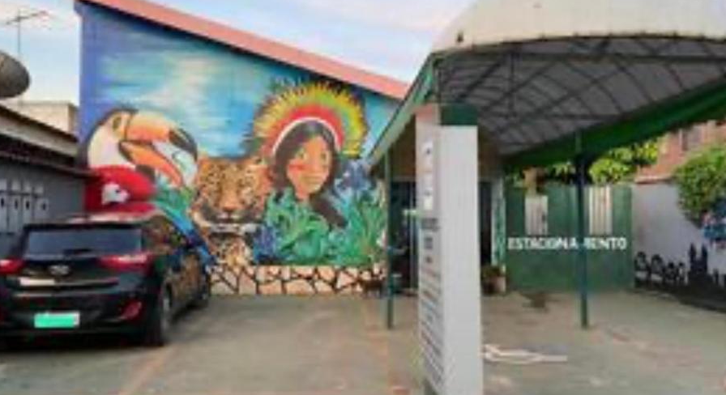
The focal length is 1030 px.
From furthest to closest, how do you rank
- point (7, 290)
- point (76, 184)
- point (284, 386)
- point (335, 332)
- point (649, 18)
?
point (76, 184) → point (335, 332) → point (7, 290) → point (284, 386) → point (649, 18)

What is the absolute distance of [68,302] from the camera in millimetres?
10819

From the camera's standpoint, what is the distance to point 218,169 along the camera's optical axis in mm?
18556

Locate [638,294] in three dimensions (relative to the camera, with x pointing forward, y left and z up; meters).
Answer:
(19.02, -5.05, -1.78)

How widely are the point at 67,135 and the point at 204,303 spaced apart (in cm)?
627

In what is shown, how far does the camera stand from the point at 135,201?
60.6ft

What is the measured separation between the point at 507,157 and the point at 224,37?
5.46 metres

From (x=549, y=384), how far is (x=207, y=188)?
10.6 metres

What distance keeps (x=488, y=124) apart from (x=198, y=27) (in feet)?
20.1

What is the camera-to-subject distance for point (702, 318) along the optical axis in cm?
1471

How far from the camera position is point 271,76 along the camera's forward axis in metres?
18.7

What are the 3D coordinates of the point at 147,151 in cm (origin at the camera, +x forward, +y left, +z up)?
(1847, 385, 82)

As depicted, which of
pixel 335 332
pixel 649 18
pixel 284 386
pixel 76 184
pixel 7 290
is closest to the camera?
pixel 649 18

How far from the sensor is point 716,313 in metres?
15.4

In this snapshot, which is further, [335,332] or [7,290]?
[335,332]

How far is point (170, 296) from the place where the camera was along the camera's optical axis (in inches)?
482

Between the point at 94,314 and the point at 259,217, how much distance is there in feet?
25.9

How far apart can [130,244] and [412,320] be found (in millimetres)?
4639

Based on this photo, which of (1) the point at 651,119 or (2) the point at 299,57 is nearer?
(1) the point at 651,119

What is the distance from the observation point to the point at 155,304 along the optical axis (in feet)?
37.2

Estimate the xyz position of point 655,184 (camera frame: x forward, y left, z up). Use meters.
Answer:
(19.72, -5.57, 0.25)

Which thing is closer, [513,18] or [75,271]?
[513,18]

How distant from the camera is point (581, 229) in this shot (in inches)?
554
